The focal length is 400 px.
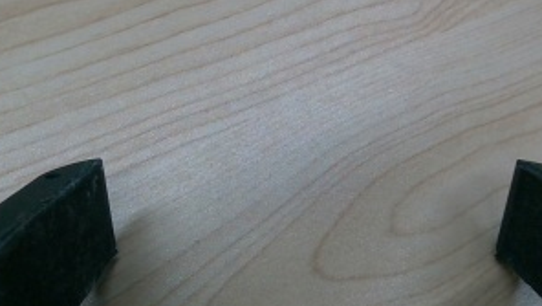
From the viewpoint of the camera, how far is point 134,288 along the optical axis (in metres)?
0.091

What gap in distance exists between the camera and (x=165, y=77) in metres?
0.118

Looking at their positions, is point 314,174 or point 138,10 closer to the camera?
point 314,174

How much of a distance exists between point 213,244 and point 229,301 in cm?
1.4

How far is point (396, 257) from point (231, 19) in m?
0.086

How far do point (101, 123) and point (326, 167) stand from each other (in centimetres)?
6.3

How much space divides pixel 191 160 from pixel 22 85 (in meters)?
0.057

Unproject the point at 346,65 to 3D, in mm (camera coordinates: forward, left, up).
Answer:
(120, -23, 26)

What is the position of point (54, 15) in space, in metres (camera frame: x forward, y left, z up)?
(0.128, 0.069, 0.044)

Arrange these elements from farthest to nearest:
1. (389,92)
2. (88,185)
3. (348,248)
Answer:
1. (389,92)
2. (348,248)
3. (88,185)

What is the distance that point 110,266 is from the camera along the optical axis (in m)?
0.094

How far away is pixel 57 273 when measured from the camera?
2.56 inches

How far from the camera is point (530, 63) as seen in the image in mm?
120

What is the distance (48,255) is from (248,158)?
55 millimetres

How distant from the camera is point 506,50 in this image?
12.2 cm

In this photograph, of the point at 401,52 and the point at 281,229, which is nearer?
the point at 281,229

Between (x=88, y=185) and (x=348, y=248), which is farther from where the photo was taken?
(x=348, y=248)

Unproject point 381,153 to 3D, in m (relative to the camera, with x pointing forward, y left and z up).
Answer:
(0.107, -0.030, 0.000)

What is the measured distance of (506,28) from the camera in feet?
0.414

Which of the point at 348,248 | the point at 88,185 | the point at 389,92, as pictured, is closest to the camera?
the point at 88,185

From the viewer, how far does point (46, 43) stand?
4.86 inches

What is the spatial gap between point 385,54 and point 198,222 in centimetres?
7.4

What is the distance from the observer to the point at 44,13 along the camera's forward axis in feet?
0.422
